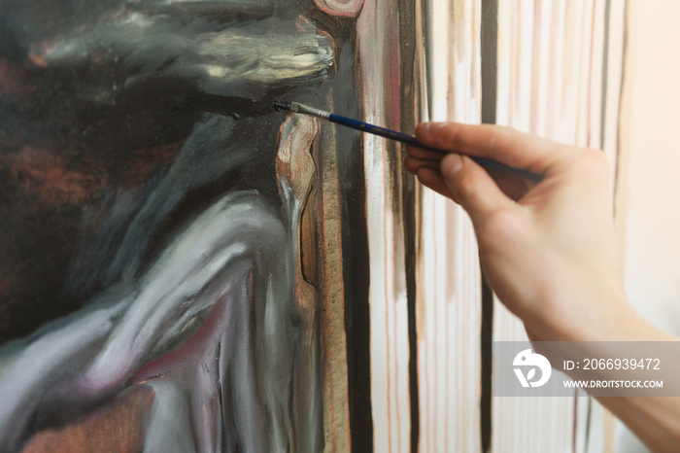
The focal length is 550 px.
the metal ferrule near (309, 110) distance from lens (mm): 330
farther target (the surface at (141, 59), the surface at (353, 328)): surface at (353, 328)
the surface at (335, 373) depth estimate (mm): 377
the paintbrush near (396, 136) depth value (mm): 337
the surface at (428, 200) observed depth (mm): 405
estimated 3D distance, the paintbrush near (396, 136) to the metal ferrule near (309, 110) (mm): 56
